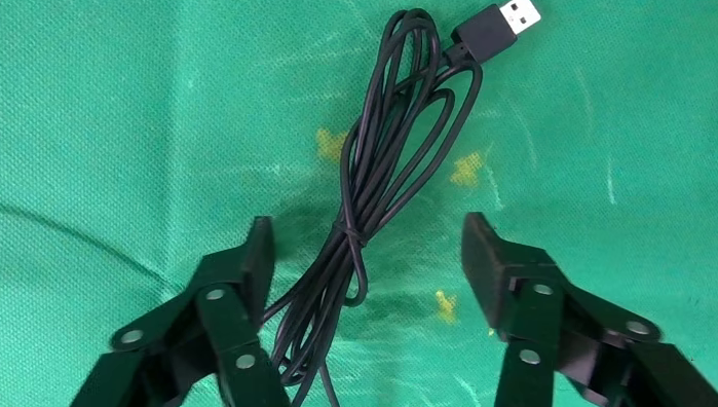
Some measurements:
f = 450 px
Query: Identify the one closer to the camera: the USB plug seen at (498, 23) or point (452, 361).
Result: the USB plug seen at (498, 23)
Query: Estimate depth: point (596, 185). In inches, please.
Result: 7.9 in
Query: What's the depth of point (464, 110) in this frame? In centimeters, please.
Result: 17.0 cm
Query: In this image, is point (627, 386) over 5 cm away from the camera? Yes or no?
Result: yes
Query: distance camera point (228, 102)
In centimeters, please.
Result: 15.6 cm
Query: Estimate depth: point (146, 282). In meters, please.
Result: 0.160 m
